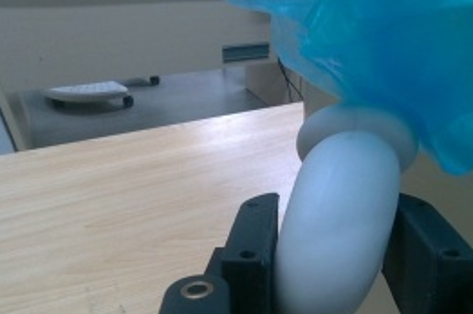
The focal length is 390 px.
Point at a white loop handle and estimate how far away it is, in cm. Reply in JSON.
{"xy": [334, 249], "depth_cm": 7.8}
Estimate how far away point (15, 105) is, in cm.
142.3
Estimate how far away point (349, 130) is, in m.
0.093
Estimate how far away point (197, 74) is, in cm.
239.2
